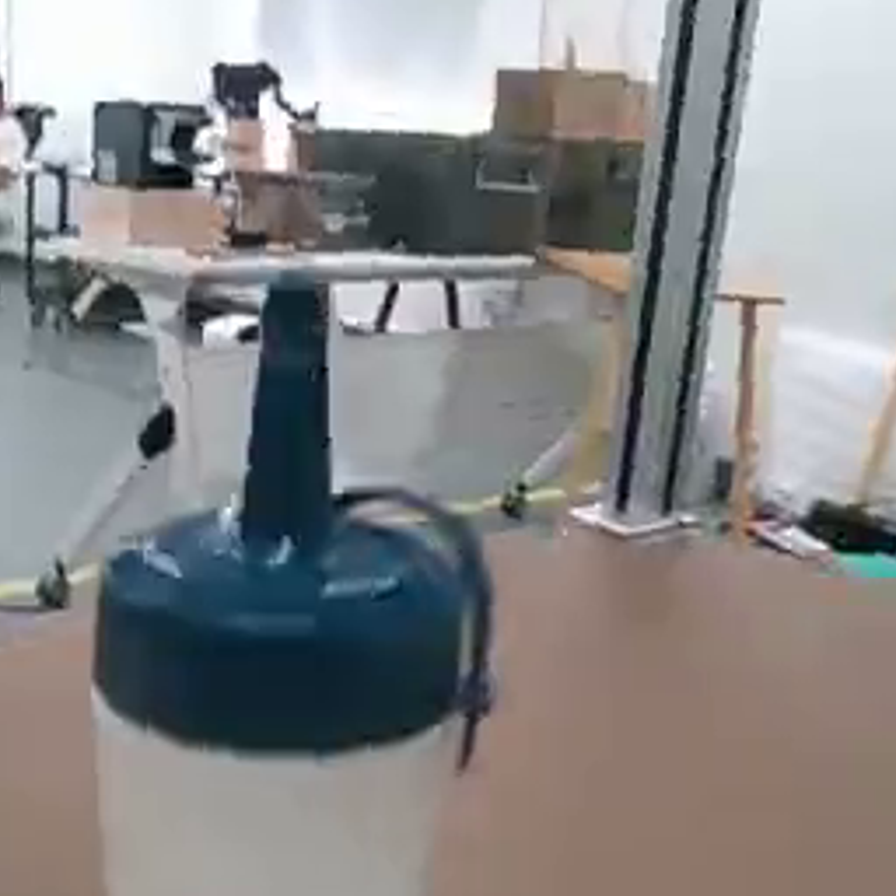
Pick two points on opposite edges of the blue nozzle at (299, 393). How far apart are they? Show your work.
Real size ≈ 3.7 cm
Edges: (282, 544), (312, 283)
Size in the image = √((312 − 282)² + (544 − 283)²) = 263 px
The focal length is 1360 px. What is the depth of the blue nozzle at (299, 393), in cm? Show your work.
Distance = focal length × real size ÷ size in the image = 1360 × 3.7 ÷ 263 = 19.1 cm
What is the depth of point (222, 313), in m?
2.778
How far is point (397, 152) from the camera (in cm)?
262.4
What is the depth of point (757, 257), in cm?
371.0
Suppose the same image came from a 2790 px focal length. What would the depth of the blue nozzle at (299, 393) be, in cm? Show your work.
Distance = focal length × real size ÷ size in the image = 2790 × 3.7 ÷ 263 = 39.3 cm
